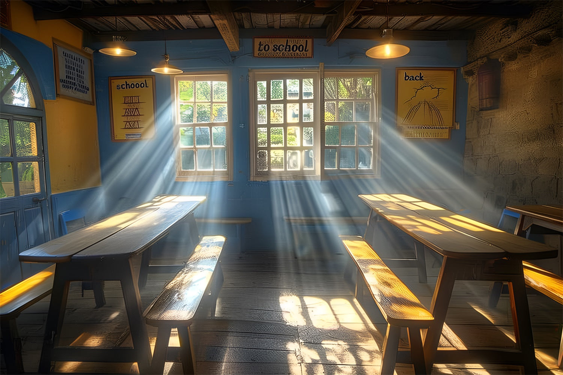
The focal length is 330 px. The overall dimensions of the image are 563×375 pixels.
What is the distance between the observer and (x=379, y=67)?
508 cm

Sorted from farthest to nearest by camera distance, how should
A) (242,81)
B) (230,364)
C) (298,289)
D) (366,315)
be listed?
(242,81), (298,289), (366,315), (230,364)

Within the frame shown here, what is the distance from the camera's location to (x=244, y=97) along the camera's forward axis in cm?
504

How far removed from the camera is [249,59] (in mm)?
4992

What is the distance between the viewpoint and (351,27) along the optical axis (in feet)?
16.0

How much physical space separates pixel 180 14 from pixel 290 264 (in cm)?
343

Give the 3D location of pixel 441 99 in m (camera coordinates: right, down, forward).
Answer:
(2.48, -1.35, 5.10)

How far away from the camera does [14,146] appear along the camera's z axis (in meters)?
3.57

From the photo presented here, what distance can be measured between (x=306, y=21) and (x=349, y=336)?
159 inches

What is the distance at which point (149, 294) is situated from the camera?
344 centimetres

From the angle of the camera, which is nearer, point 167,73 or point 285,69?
point 167,73

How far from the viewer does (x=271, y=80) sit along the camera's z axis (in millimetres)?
5164

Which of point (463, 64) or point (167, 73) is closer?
point (167, 73)

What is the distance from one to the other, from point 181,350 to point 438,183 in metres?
4.57

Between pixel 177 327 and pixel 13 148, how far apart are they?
3.12 meters

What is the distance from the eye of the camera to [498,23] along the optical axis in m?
4.44

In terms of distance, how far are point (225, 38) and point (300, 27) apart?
1.24 m

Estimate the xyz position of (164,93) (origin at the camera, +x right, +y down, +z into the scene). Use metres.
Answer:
(-1.81, -1.46, 5.11)

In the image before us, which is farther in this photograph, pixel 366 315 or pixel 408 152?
pixel 408 152

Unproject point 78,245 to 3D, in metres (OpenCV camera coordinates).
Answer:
(-1.31, 0.37, 2.13)

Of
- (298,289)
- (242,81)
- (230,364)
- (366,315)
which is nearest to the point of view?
(230,364)

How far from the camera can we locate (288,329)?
8.98ft

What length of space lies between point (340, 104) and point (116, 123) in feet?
11.6
